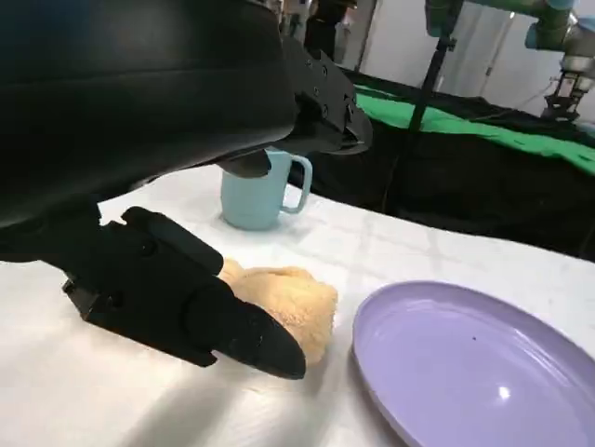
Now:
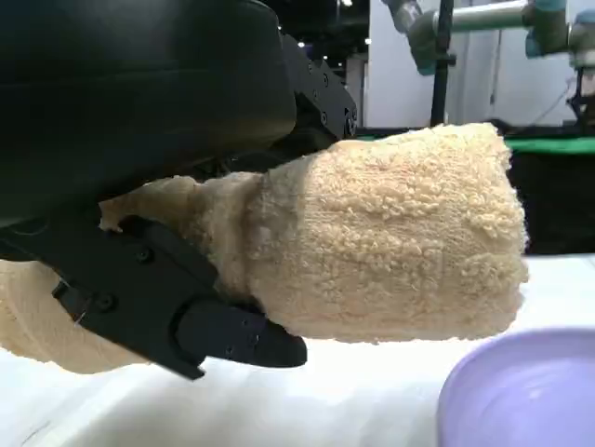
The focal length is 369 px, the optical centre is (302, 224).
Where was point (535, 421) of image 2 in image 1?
[410, 327]
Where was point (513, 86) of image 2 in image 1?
[510, 65]
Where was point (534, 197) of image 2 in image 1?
[484, 182]
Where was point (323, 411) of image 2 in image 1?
hidden
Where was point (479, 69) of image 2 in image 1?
[484, 39]
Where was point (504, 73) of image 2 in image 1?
[505, 49]
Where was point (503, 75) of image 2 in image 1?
[504, 52]
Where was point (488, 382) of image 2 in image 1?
[391, 304]
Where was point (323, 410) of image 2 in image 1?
hidden
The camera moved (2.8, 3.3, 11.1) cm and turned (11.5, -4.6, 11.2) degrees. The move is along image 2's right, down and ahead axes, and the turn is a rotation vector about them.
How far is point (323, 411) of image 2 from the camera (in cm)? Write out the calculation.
Same point in image 1: hidden, so can't triangulate
Depth by eye ≈ 18.9 cm
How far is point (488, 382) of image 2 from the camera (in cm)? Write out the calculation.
Same point in image 1: (391, 304)
Lens distortion: small
With the camera's turn undone = (391, 304) rotated by (-11.5, 4.6, -11.2) degrees = (453, 365)
Shift in x = 453 − 488 = -35 px
Pixels from centre = 453 − 302 = 151 px
Depth = (focal length × move right − pixels from centre × move ahead) / shift = (369 × 2.8 − 151 × 11.1) / (-35) = (1033.2 − 1676.1) / (-35) = -642.9 / (-35) = 18.4 cm
